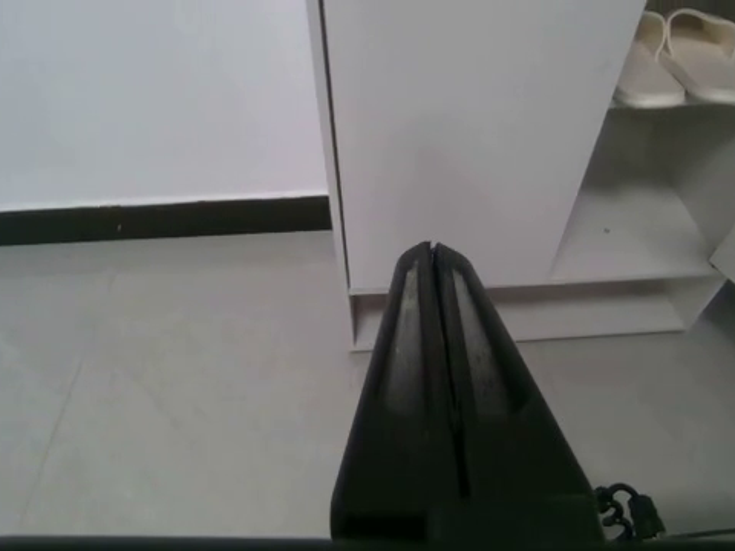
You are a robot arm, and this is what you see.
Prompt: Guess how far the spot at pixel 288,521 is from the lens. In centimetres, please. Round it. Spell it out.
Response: Sixty-three centimetres

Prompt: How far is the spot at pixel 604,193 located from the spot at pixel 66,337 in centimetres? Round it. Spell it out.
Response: Ninety centimetres

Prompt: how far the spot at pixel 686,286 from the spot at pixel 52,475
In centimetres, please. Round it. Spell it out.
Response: Ninety-six centimetres

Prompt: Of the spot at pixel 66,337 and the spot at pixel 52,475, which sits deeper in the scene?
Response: The spot at pixel 66,337

